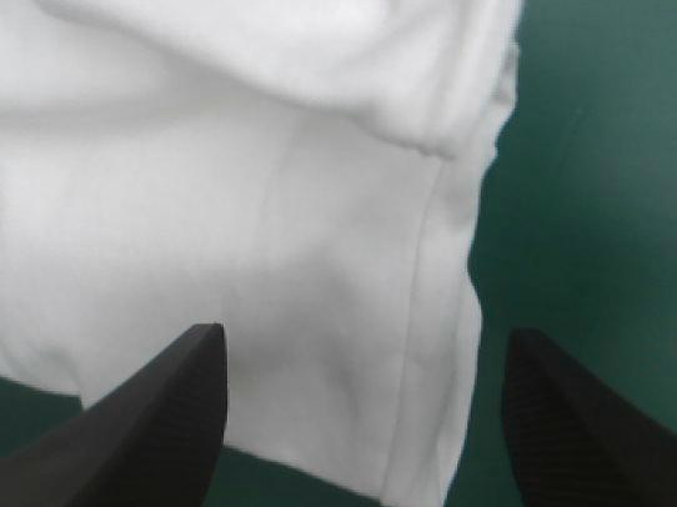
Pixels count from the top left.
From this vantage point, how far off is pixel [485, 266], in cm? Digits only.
15.4
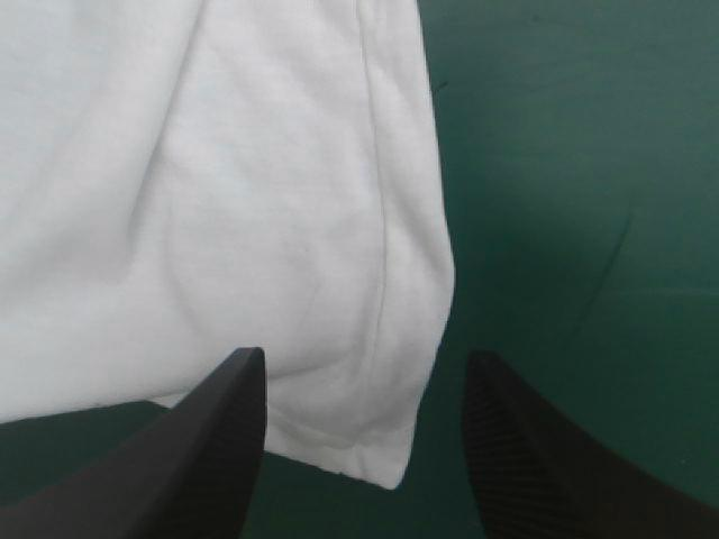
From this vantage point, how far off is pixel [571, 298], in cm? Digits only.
14.8
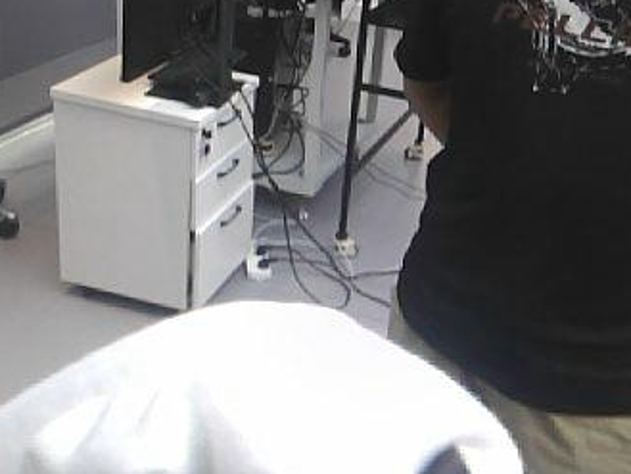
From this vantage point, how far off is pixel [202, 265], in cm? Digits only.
274.8
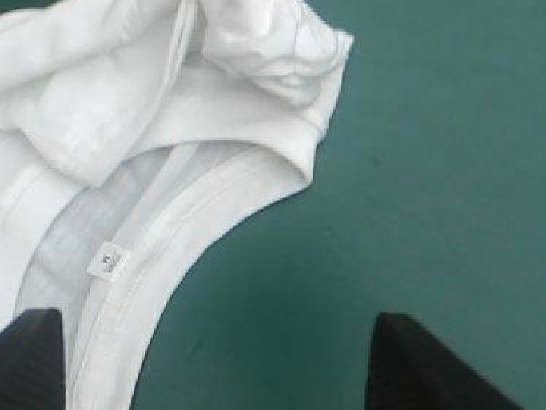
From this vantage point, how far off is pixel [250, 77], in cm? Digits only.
29.1
